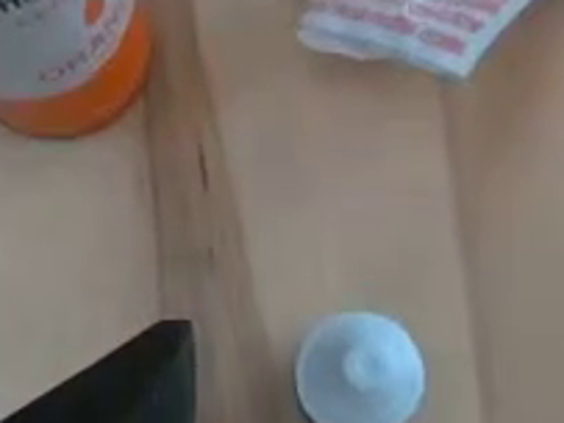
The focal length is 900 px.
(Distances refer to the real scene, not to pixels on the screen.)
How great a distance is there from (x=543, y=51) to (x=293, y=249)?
2.40 inches

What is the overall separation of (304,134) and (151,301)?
1.60 inches

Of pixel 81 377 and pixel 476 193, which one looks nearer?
pixel 81 377

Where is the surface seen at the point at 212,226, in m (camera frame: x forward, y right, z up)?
(0.163, -0.012, -0.003)

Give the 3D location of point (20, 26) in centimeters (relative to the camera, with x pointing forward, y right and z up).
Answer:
(12.4, -3.5, 2.5)

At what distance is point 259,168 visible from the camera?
0.543 ft

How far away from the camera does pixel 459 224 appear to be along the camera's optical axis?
0.16 metres

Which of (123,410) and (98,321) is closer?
(123,410)

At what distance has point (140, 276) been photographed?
0.529 feet

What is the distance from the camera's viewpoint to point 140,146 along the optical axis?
16.7cm

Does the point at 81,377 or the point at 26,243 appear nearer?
the point at 81,377

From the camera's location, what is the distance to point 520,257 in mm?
160

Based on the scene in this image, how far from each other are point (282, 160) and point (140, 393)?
3.40 inches

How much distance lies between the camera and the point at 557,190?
16.3 centimetres

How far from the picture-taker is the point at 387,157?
0.17 meters

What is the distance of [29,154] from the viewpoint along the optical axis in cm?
16.7

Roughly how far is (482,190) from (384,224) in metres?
0.02

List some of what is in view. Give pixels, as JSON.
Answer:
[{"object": "tiny white-capped bottle", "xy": [359, 374]}]
